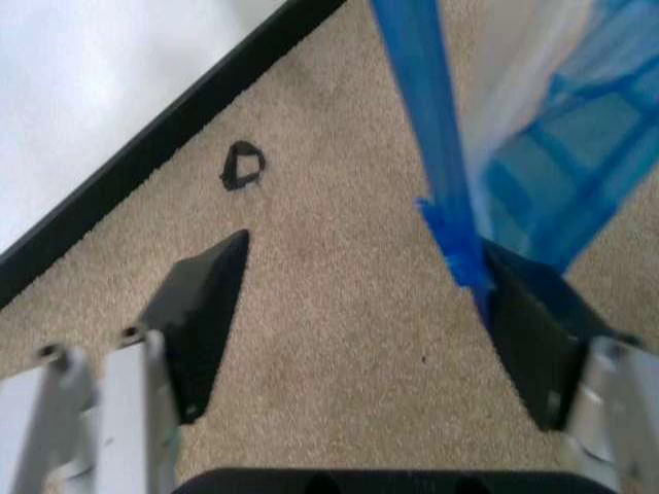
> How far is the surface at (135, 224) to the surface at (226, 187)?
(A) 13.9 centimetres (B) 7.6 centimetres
(A) 13.9 centimetres
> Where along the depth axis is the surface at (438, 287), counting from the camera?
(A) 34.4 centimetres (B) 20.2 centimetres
(A) 34.4 centimetres
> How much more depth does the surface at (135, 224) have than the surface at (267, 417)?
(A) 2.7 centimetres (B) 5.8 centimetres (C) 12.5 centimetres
(C) 12.5 centimetres
